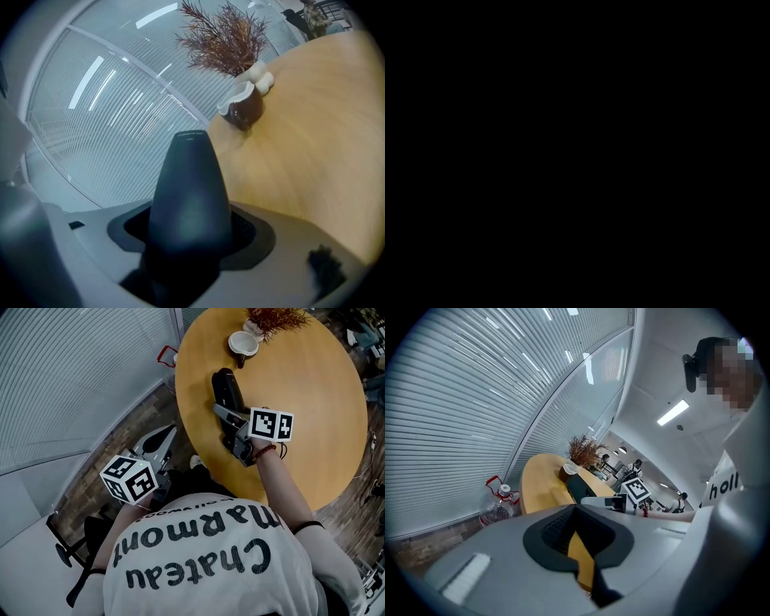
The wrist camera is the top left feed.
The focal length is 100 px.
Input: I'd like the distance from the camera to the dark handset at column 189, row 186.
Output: 7.7cm
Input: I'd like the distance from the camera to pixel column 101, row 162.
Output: 53.9cm
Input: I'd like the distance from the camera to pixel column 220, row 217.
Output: 6.4cm
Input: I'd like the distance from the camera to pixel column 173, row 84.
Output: 49.1cm
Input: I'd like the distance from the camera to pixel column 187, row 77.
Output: 48.9cm
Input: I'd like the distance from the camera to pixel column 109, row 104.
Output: 45.3cm
